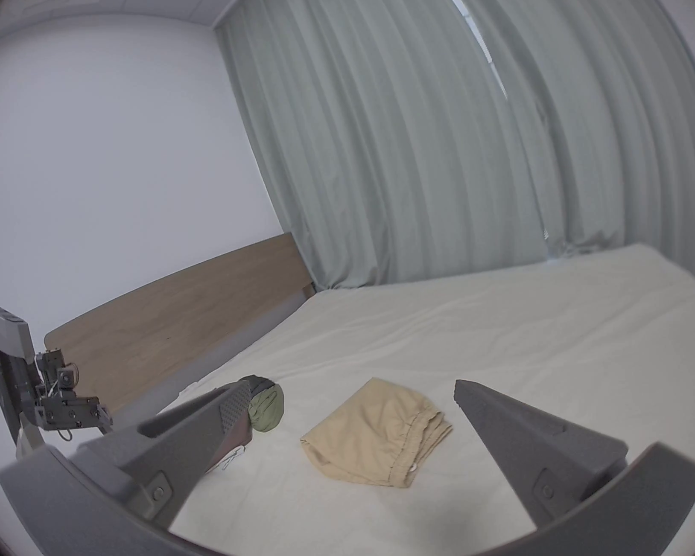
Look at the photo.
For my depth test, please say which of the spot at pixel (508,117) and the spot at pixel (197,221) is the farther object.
the spot at pixel (197,221)
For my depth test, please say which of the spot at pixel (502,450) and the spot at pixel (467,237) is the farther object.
the spot at pixel (467,237)
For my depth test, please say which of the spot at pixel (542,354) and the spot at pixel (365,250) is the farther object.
the spot at pixel (365,250)
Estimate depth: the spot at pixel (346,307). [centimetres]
117.2 cm
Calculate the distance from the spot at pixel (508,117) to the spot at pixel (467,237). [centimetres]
59.2 cm
